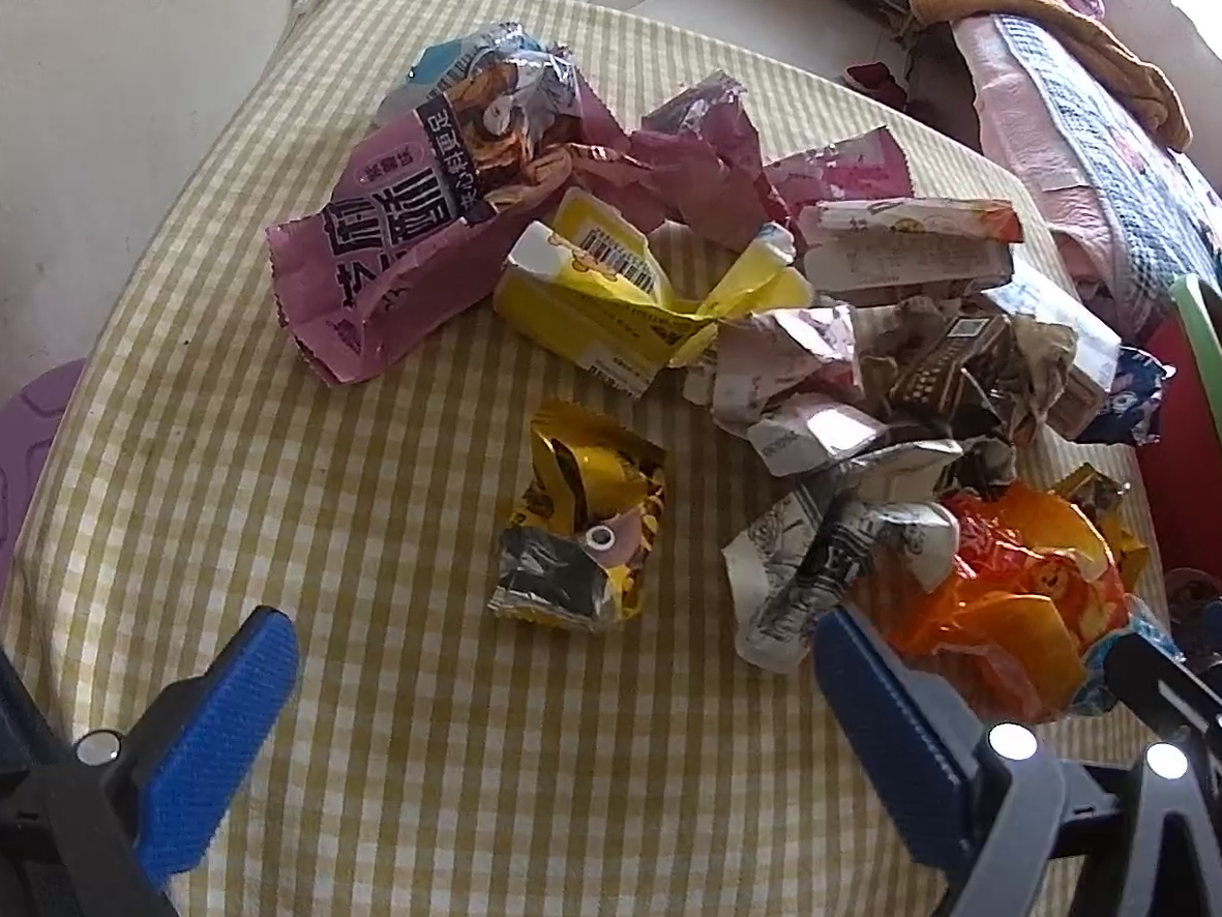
### If you measured the small yellow snack wrapper at (575,540) with a tape, what would you get along its longest side? A rough figure will do.
Approximately 57 mm.

### What distance separates the purple stool from the camera? A rough figure will do.
Approximately 369 mm.

